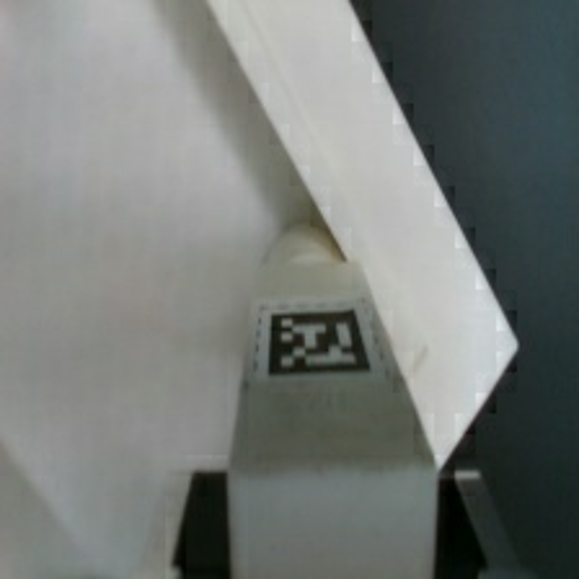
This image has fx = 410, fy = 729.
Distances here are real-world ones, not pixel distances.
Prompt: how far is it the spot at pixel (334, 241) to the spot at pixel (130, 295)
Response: ~7.4 centimeters

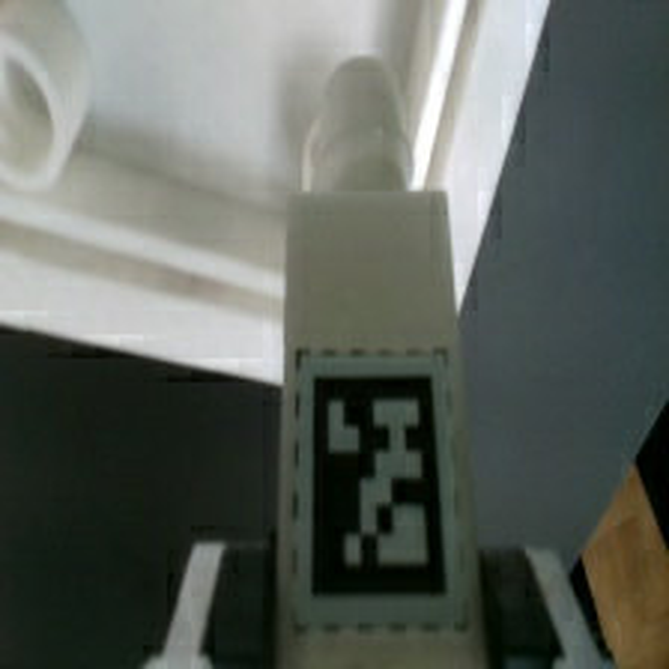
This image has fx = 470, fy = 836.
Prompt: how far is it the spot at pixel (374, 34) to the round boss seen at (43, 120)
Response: ~12.3 centimeters

